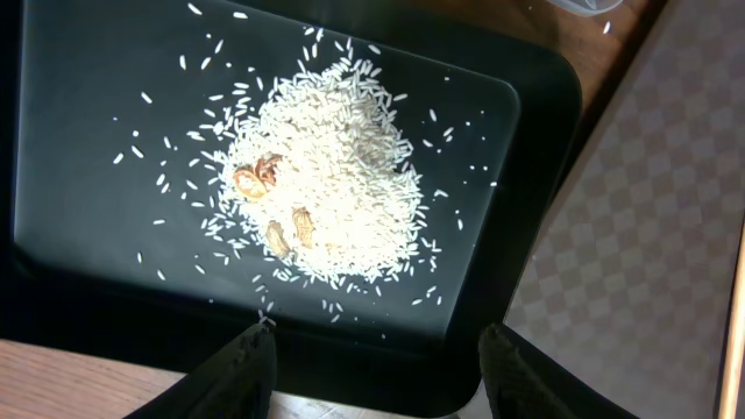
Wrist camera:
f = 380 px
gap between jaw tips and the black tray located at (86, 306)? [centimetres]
about 18.9 cm

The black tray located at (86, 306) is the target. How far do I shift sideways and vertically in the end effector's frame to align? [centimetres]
left 15.5 cm, down 6.3 cm

